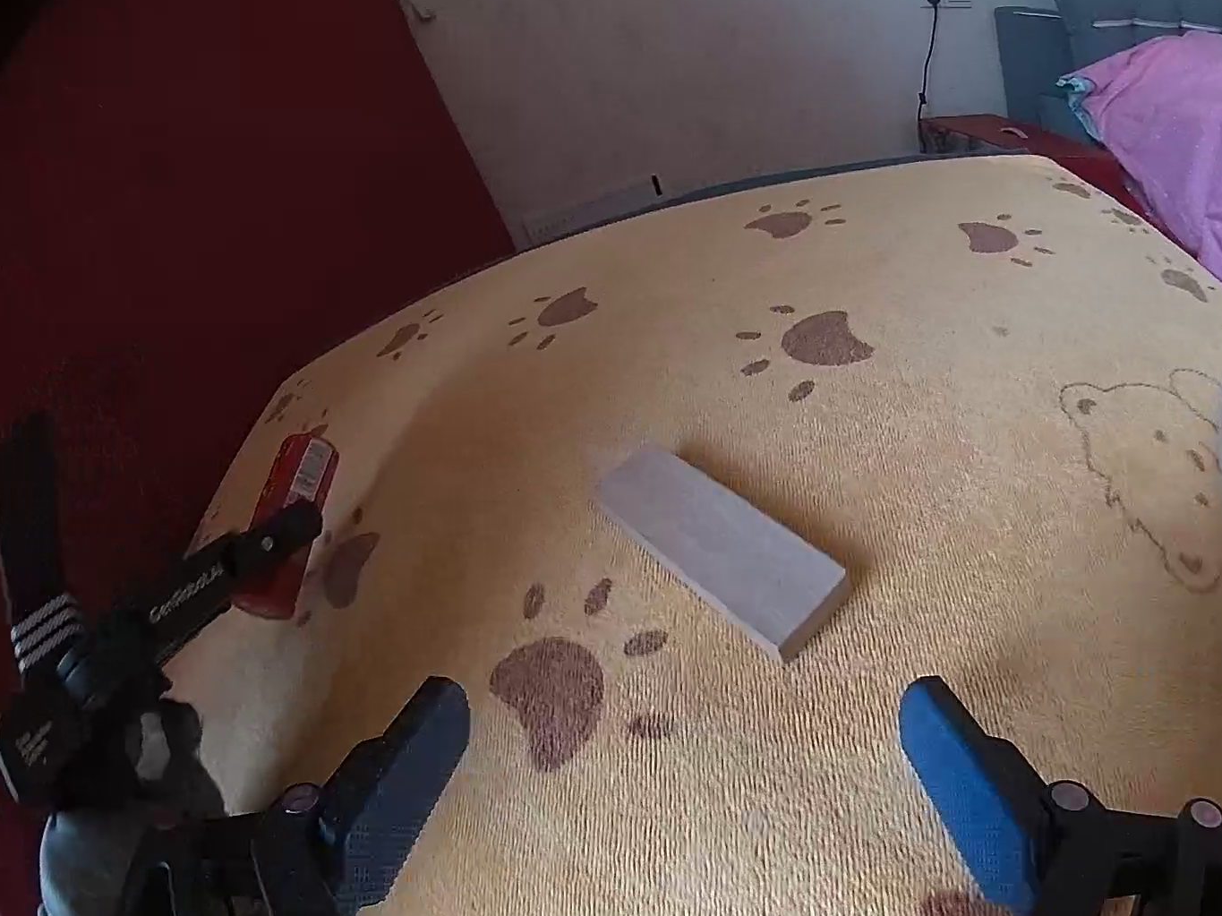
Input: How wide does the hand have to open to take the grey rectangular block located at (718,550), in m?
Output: 0.030 m.
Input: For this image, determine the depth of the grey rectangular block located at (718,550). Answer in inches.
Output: 6.4 in.
